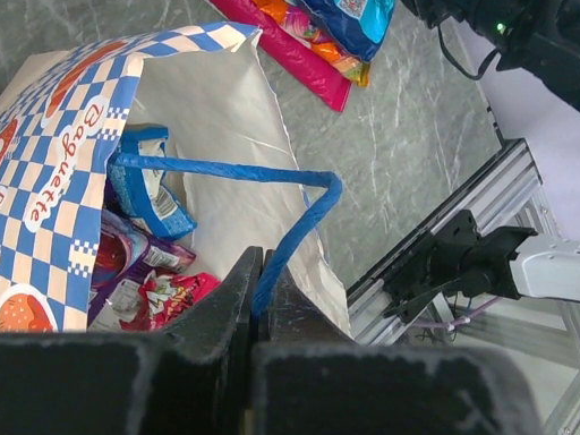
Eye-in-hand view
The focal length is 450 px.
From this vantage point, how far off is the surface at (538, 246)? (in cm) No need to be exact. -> 50
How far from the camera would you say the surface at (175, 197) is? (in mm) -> 420
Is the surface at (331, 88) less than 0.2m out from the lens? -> No
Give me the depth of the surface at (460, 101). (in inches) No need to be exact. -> 27
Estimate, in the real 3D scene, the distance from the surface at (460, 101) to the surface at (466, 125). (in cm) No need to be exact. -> 4
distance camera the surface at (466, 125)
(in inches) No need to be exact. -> 27
